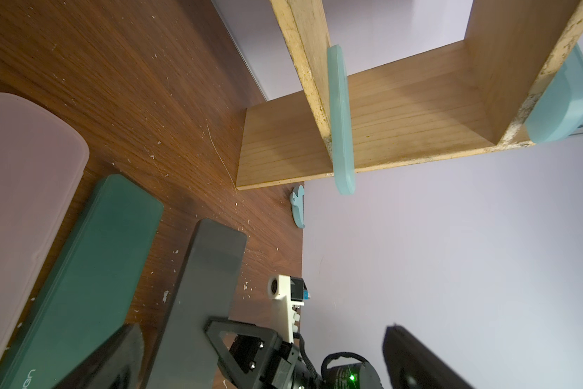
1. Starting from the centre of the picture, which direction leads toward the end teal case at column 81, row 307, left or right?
Left.
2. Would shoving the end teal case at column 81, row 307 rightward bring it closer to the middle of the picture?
Yes.
